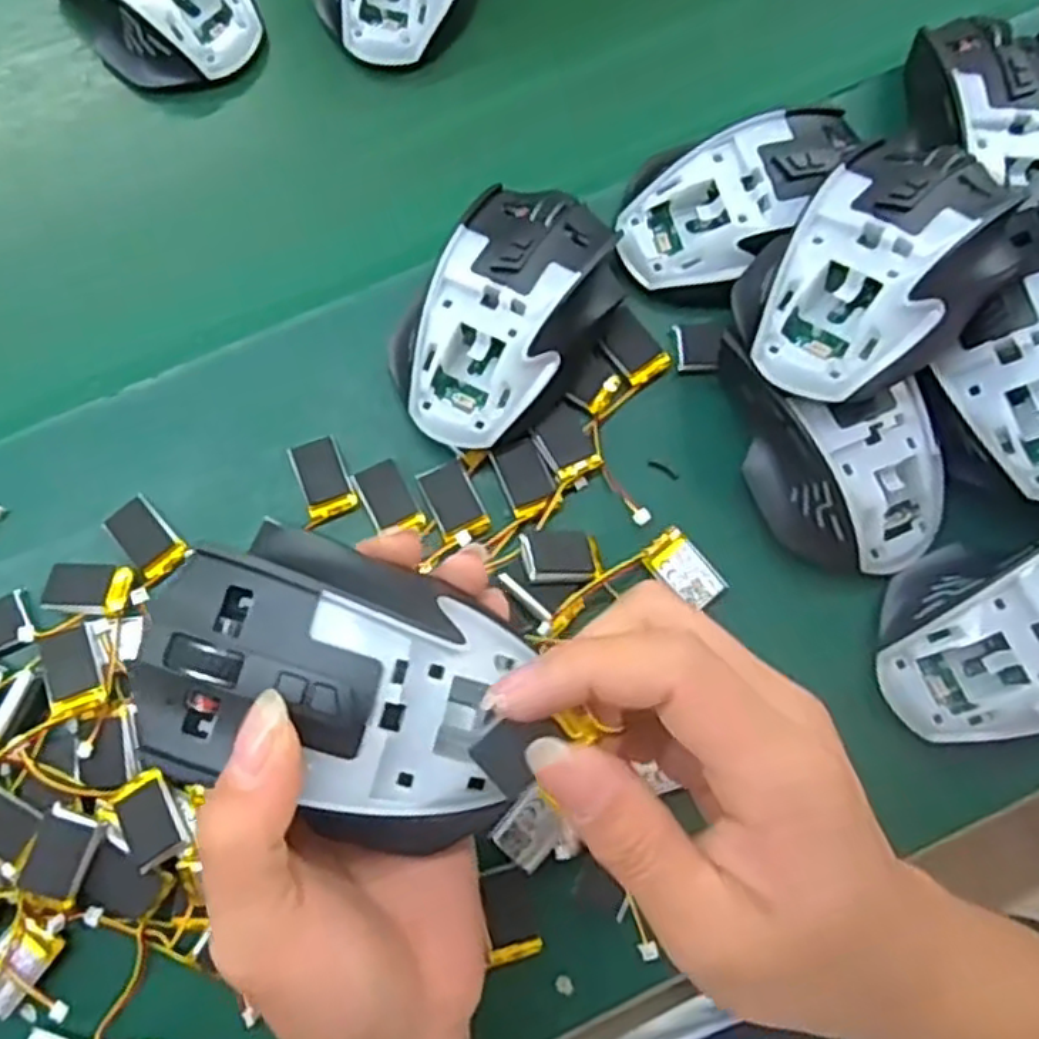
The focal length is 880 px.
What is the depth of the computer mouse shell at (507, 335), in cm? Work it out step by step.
Opposite edges: (585, 206), (411, 423)
Actual span ≈ 11.3 cm
Span in pixels = √((585 − 411)² + (423 − 206)²) = 278 px
Depth = focal length × actual span / span in pixels = 880 × 11.3 / 278 = 35.8 cm
